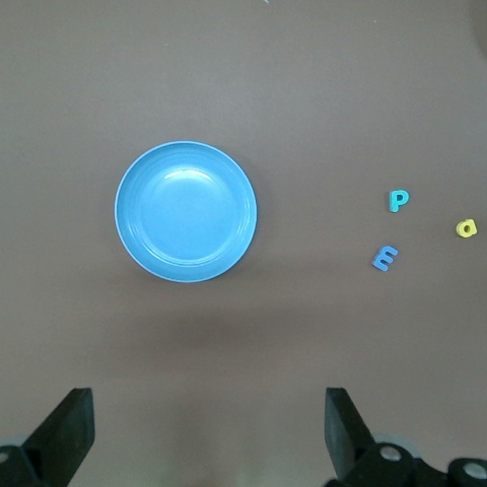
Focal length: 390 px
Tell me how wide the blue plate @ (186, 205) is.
about 197 millimetres
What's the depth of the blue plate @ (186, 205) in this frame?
about 567 millimetres
